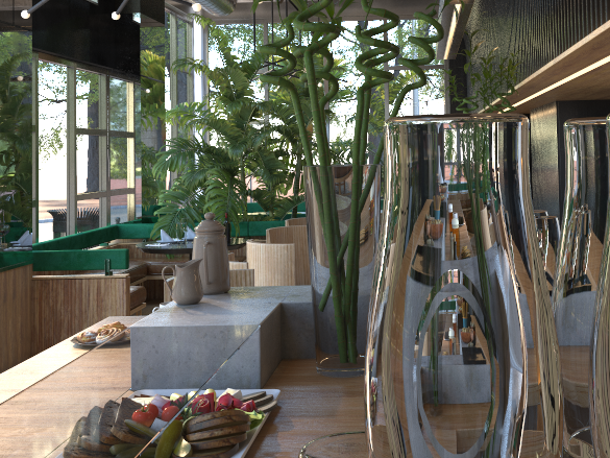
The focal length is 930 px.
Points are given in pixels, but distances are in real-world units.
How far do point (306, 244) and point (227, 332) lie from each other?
4145 millimetres

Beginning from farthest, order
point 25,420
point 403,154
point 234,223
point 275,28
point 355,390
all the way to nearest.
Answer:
point 275,28 → point 234,223 → point 355,390 → point 25,420 → point 403,154

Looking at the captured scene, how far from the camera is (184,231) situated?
910 cm

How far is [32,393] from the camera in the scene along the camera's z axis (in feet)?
5.57

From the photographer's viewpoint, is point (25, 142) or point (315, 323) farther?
point (25, 142)

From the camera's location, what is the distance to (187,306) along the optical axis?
258 cm

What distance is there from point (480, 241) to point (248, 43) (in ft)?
48.5

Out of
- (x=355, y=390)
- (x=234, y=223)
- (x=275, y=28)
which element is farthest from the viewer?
(x=275, y=28)

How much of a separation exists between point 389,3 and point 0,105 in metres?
8.41

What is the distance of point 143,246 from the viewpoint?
9114mm

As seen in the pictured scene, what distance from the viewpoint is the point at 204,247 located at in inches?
106

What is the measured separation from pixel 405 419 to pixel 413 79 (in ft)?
47.4

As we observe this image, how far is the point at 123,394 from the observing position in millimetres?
1659

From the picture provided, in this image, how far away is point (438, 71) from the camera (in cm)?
1453

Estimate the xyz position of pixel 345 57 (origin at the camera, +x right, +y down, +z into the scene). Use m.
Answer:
(0.64, -2.74, 14.71)

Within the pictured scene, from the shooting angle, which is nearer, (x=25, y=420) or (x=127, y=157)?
(x=25, y=420)

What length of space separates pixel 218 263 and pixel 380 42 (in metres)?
0.90

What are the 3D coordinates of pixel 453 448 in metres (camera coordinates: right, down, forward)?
(0.07, 0.10, 0.45)

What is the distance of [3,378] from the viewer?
251 cm

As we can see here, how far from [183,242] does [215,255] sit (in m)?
6.42

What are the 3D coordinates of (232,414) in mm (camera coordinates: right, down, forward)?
(-131, 341, 1810)

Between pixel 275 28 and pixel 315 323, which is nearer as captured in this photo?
pixel 315 323

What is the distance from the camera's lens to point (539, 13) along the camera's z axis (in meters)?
5.31
